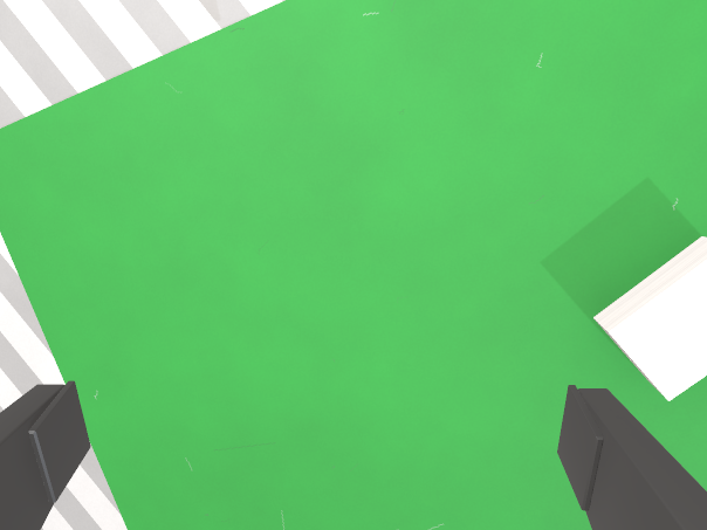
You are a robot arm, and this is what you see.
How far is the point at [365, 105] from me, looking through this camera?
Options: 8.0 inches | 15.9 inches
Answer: 8.0 inches
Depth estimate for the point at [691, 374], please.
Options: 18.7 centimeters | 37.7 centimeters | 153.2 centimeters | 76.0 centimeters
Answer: 18.7 centimeters
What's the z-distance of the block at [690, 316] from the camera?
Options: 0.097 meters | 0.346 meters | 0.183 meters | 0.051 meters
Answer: 0.183 meters
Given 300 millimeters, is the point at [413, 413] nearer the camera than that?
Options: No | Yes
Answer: Yes
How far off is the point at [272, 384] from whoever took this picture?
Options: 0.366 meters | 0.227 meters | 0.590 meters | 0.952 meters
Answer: 0.227 meters
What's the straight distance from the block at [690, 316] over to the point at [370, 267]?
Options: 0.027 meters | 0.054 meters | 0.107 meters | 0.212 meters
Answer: 0.107 meters
